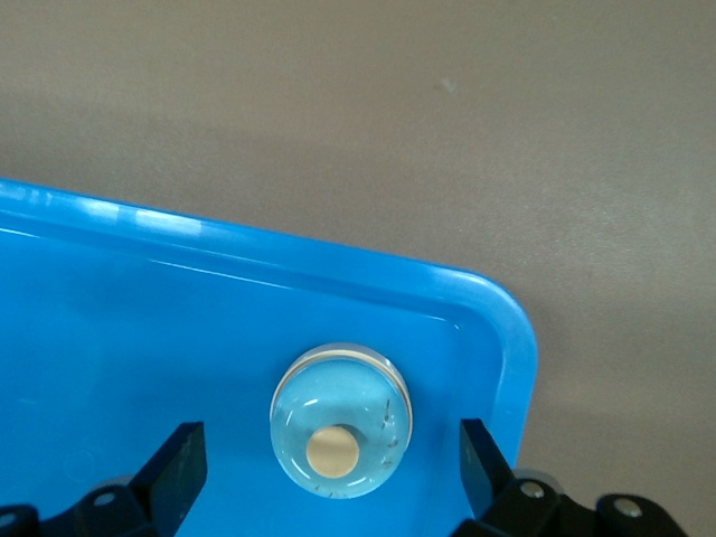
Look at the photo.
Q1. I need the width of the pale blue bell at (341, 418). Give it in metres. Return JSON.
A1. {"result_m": 0.059}

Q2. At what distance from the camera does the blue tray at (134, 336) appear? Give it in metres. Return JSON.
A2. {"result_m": 0.207}

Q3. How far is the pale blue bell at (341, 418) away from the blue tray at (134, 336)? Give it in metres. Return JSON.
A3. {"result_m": 0.113}

